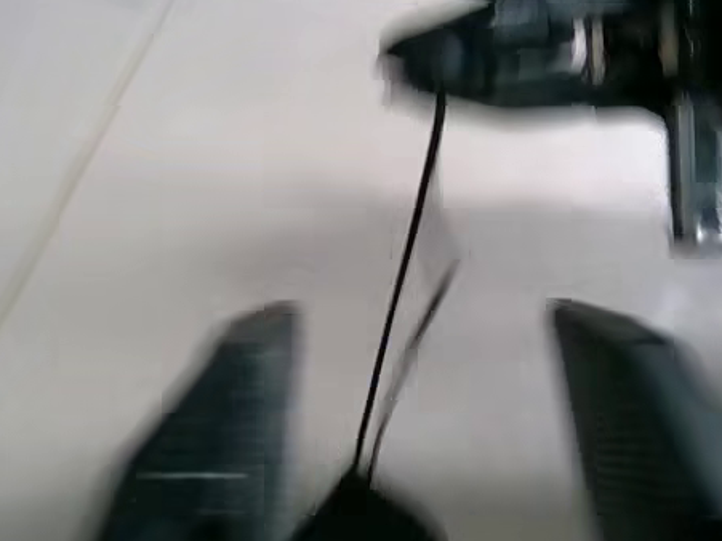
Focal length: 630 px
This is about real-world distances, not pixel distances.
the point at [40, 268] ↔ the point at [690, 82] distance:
26.2 centimeters
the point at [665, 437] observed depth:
6.6 centimeters
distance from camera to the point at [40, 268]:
28.0 centimeters
